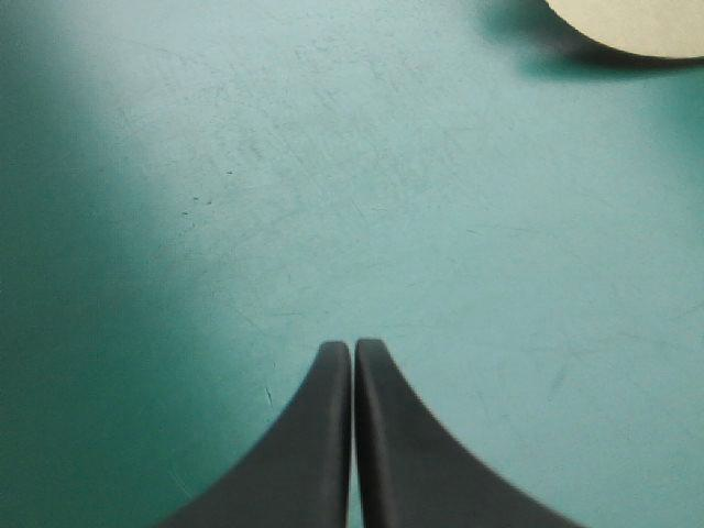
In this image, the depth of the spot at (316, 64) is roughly 45cm.
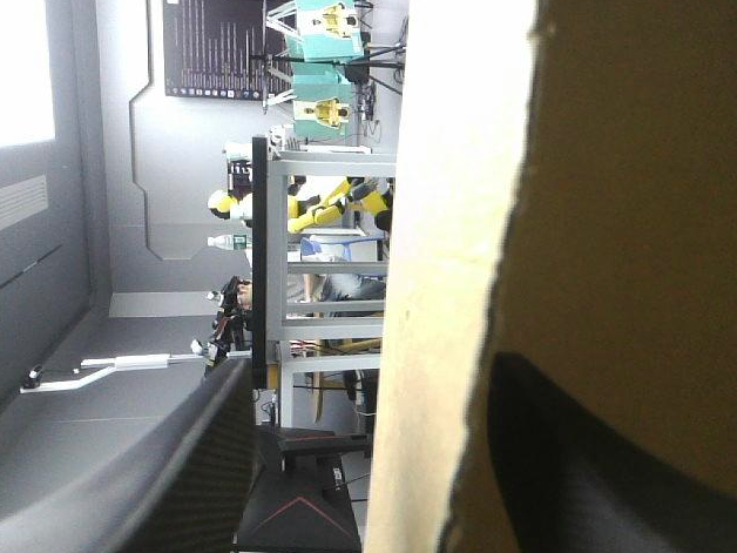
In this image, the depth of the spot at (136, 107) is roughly 501cm.
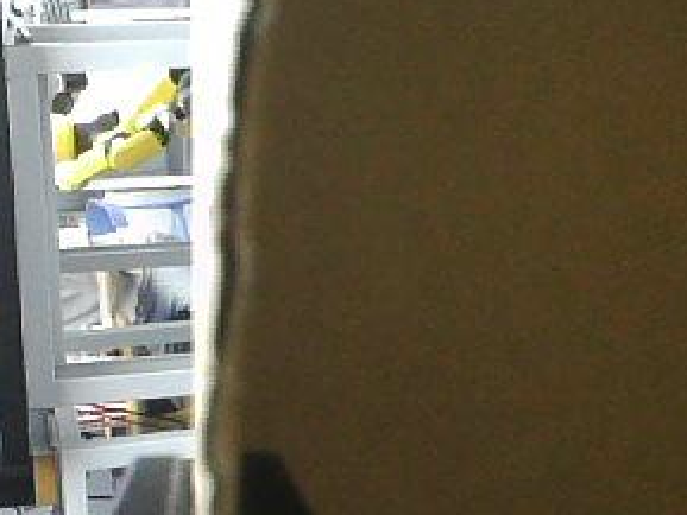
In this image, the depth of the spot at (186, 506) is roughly 10cm.
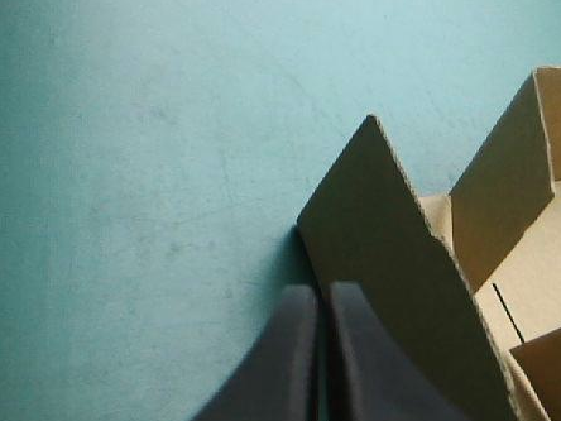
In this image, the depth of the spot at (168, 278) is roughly 31cm.
